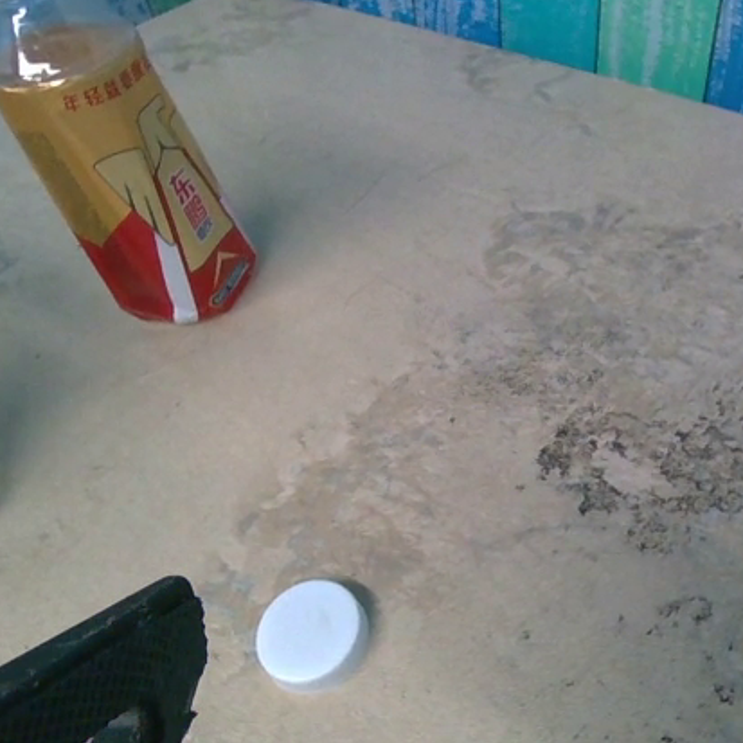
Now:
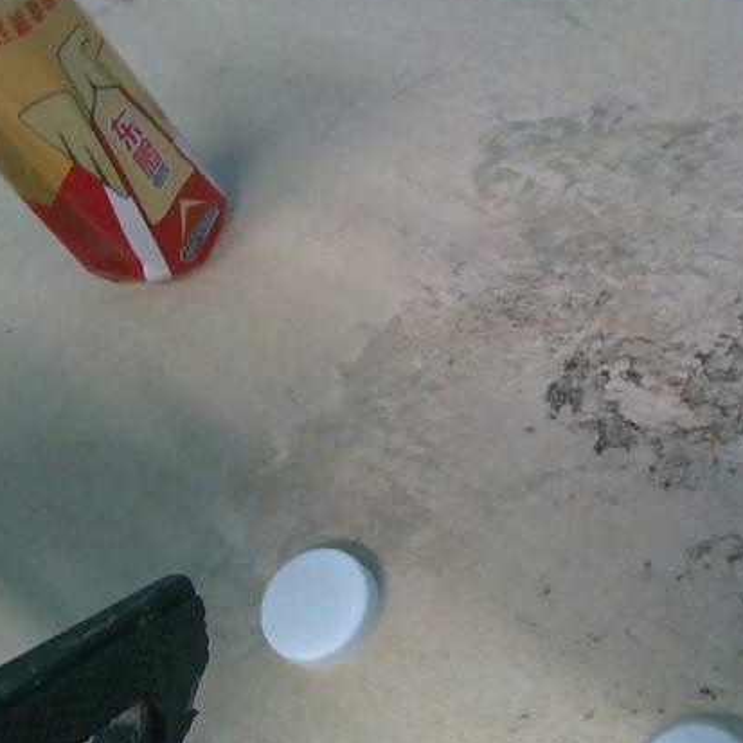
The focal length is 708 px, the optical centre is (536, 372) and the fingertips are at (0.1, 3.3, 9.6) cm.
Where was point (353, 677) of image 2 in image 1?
[338, 704]
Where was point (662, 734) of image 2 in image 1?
out of view
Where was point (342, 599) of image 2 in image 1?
[334, 629]
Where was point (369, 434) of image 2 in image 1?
[371, 479]
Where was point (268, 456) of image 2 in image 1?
[274, 491]
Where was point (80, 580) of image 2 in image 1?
[82, 594]
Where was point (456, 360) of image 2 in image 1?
[457, 419]
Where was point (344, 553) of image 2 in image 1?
[340, 586]
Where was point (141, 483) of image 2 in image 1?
[150, 507]
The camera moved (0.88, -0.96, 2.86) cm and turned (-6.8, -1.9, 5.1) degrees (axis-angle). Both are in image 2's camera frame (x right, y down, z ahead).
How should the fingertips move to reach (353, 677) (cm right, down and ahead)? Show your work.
Match in image 1: (338, 704)
Lens distortion: small
Without the rotation = (338, 704) rotated by (6.8, 1.9, -5.1) degrees = (397, 619)
Parallax in y = 619 - 677 = -58 px
Pixels from centre = 619 - 372 = 247 px
Depth = (focal length * move down - pixels from centre * move ahead) / parallax = (708 * (-0.96) - 247 * 2.86) / (-58) = (-679.68 - 706.42) / (-58) = -1386.1 / (-58) = 23.9 cm
Right of the camera = (x - centre x) * depth / focal length = (353 - 536) * 23.9 / 708 = -6.2 cm
Down from the camera = (y - centre y) * depth / focal length = (677 - 372) * 23.9 / 708 = 10.3 cm
Offset = (right, down, depth) - fingertips = (-6.2, 10.3, 23.9) - (0.1, 3.3, 9.6) = (-6.3, 7.0, 14.3) cm
Between the fingers? no
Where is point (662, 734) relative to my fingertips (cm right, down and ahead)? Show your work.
Match in image 1: out of view, so can't triangulate
Depth: about 21.0 cm
Right of the camera: about 3.8 cm
Down from the camera: about 10.9 cm
Offset = (right, down, depth) - fingertips = (3.8, 10.9, 21.0) - (0.1, 3.3, 9.6) = (3.7, 7.6, 11.4) cm
Between the fingers? no
